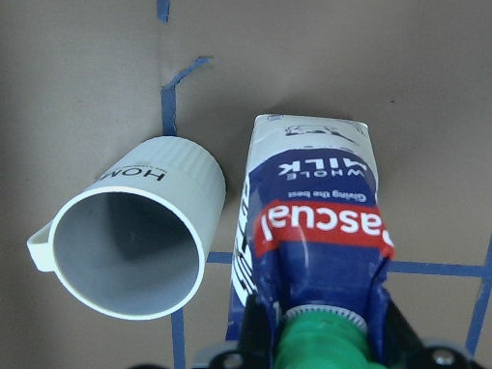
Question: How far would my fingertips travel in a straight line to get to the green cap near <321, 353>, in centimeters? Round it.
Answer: about 3 cm

